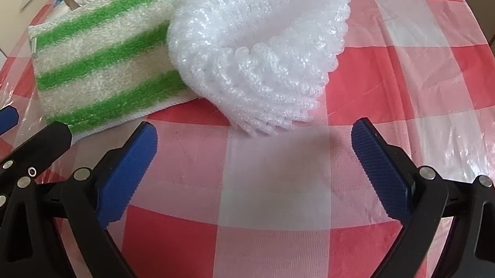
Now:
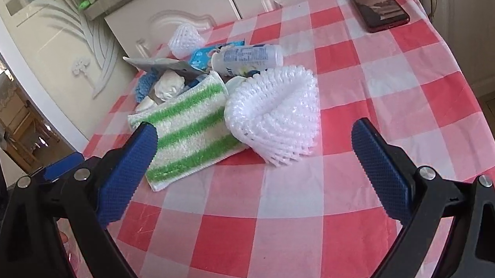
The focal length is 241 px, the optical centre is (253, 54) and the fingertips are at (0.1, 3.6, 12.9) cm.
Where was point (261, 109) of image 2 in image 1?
[237, 33]
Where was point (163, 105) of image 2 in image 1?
[76, 11]
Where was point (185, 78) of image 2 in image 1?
out of view
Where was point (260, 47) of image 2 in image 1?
out of view
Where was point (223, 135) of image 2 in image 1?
[163, 70]
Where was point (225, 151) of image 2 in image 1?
[163, 98]
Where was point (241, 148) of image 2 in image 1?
[191, 96]
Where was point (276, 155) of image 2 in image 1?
[252, 119]
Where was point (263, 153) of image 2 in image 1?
[229, 111]
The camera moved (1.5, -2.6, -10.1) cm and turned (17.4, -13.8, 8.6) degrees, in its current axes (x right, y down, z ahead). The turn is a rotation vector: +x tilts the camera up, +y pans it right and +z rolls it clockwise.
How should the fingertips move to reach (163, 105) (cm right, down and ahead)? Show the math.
Match in image 1: (76, 11)
Lens distortion: too large to triangulate
Estimated depth: about 26.2 cm
Right of the camera: about -10.5 cm
Down from the camera: about 5.9 cm
From the fingertips = (right, down, depth) - fingertips = (-10.5, 5.9, 26.2) - (0.1, 3.6, 12.9) = (-10.6, 2.3, 13.3) cm
Would the fingertips close on that exact spot? no
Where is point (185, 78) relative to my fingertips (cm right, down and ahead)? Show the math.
Match in image 1: out of view, so can't triangulate
Estimated depth: about 32.7 cm
Right of the camera: about -9.5 cm
Down from the camera: about 3.3 cm
From the fingertips = (right, down, depth) - fingertips = (-9.5, 3.3, 32.7) - (0.1, 3.6, 12.9) = (-9.6, -0.3, 19.8) cm
Would the fingertips close on that exact spot? no
